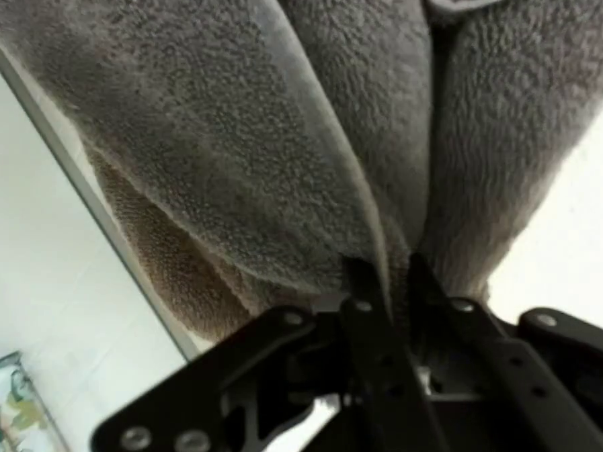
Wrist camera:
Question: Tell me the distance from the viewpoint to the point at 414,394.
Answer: about 8.7cm

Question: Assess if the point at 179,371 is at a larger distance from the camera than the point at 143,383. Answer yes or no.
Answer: no

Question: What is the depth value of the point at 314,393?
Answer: about 12.4cm

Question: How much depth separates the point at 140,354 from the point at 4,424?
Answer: about 19.6cm

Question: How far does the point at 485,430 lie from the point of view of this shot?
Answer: about 8.8cm

